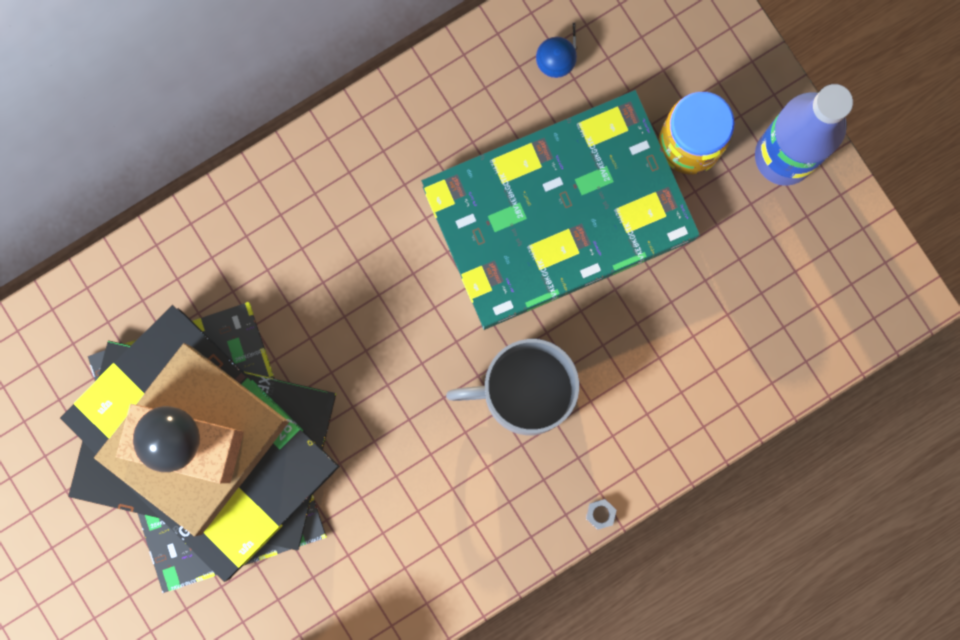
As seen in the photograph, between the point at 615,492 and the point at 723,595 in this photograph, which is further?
the point at 723,595

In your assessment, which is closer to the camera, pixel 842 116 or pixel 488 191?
pixel 842 116

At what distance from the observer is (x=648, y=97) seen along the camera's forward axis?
164.0 cm

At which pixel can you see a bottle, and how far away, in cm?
(803, 135), 146.8 cm

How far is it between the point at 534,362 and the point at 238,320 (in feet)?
0.95

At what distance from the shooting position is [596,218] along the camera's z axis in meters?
1.59

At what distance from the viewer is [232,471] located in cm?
150.2

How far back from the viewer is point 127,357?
156.1 cm

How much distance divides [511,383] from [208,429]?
310 mm

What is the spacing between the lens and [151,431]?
1399mm

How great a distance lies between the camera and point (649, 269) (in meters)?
1.62

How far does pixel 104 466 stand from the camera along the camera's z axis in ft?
5.19

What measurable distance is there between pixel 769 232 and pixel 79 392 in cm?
68.7

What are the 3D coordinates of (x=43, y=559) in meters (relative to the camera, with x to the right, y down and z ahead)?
(-0.418, 0.229, 1.598)

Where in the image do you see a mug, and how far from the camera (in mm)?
(527,387), 1608 mm

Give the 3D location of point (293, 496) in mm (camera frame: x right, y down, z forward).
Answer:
(-173, 164, 1548)

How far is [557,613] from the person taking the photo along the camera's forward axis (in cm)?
230.9

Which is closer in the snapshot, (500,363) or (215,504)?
(215,504)

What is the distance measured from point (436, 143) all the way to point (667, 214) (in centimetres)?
23.7
